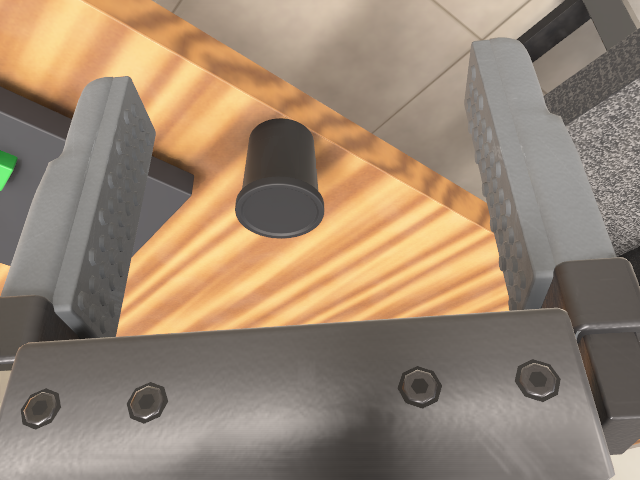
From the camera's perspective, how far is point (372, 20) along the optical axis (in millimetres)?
1330

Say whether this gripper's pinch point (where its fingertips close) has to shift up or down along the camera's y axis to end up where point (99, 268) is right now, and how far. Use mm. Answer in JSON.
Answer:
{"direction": "down", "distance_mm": 37}

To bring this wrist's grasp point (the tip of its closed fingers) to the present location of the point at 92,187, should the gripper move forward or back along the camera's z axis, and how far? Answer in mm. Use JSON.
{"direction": "back", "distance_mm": 22}

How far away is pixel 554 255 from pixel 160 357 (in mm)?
57

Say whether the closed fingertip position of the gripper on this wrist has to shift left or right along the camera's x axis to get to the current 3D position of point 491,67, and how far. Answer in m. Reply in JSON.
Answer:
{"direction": "right", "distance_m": 0.036}

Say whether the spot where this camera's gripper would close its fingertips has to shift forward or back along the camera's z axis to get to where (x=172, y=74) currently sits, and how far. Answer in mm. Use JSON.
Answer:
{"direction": "forward", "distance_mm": 390}

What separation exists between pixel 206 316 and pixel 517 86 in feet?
2.659

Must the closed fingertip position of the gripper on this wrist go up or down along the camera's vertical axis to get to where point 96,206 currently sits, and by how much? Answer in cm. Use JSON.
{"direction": "down", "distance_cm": 2.6}

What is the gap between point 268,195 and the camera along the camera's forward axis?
20.29 inches

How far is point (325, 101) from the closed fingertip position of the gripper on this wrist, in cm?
143.1

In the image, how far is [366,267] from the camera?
2.551 feet

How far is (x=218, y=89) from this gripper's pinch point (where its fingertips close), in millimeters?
426

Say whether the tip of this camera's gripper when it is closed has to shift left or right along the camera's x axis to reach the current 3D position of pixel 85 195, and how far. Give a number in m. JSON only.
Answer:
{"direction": "left", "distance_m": 0.037}

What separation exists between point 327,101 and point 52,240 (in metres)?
1.468

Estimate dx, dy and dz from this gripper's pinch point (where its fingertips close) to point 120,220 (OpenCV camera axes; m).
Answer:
(-0.033, 0.029, -0.016)

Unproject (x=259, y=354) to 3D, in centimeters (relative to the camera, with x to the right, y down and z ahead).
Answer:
(-0.7, 1.4, 7.1)

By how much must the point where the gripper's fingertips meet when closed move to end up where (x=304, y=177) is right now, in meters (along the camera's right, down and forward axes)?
(-0.010, -0.023, 0.396)

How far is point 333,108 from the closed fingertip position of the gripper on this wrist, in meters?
1.448

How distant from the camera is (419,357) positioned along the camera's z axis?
2.70 inches

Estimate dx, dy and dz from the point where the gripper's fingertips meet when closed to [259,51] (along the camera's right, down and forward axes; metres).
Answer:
(-0.138, -0.411, 1.265)
